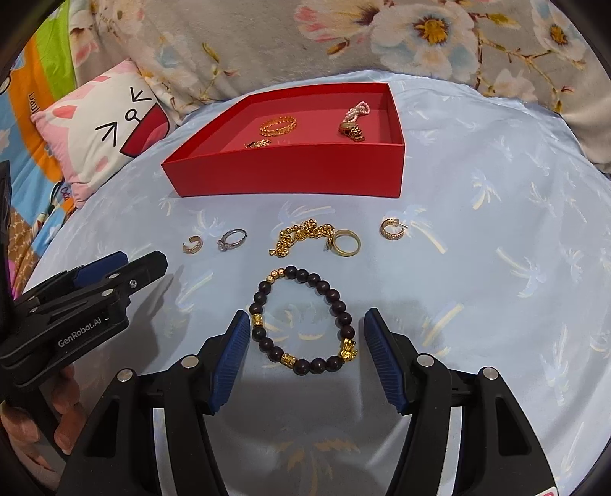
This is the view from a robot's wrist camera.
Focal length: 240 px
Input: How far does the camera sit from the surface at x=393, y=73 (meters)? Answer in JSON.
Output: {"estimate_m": 0.354}
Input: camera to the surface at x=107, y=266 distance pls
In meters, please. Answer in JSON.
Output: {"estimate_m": 0.147}
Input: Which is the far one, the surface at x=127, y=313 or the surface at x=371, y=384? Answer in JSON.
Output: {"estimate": "surface at x=127, y=313"}
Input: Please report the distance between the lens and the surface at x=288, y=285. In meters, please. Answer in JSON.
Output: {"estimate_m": 0.146}
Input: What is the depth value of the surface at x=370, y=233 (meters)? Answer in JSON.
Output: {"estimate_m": 0.163}
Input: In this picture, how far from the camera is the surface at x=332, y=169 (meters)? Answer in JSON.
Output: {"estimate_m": 0.175}
